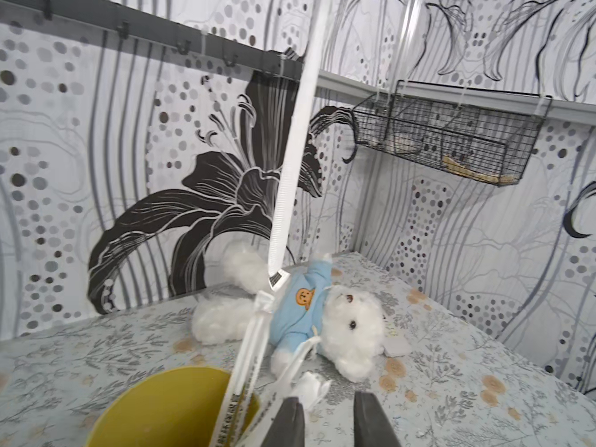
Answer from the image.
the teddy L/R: Left.
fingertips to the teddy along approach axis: 0.320 m.
